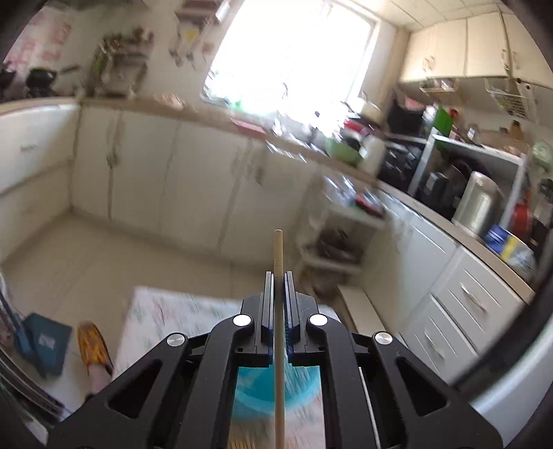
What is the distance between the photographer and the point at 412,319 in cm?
66.1

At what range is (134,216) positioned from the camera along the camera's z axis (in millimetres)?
1036

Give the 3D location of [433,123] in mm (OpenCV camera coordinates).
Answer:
(973, -621, 923)

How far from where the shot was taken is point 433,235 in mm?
682

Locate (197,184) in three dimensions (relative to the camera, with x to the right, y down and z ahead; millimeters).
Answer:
(-392, -199, 1012)

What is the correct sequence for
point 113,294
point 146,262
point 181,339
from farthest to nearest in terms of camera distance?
point 146,262, point 113,294, point 181,339

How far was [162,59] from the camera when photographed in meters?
1.052

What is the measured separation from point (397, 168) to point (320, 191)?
24.24 inches

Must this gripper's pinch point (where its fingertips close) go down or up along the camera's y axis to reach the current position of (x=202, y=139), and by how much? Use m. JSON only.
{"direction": "up", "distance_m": 0.441}

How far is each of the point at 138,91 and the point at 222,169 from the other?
41.76 inches

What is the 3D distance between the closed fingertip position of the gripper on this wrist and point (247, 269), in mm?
1178

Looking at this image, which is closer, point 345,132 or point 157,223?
point 157,223

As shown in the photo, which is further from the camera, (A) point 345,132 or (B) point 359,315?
(A) point 345,132

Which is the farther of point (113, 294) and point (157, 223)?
point (157, 223)

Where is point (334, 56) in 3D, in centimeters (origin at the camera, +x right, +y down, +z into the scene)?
(46.5, -132.6, 124.9)

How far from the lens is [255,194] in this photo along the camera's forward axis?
107.1cm

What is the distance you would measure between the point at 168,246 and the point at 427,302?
133.8 centimetres

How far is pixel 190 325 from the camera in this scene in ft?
1.156

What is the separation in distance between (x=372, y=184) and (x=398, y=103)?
72.5 cm

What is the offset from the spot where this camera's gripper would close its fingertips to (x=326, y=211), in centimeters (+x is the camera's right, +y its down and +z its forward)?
(21.8, -8.8, 76.2)

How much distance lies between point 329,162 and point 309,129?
0.581 meters

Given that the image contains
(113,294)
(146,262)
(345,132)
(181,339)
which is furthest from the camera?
(345,132)

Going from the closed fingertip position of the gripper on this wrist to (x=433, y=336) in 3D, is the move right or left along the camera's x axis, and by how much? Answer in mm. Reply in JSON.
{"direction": "right", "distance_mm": 580}

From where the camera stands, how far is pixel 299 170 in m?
0.923

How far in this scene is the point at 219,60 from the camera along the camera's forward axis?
1178 millimetres

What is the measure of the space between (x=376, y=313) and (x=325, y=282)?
1.105ft

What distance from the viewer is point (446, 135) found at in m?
0.887
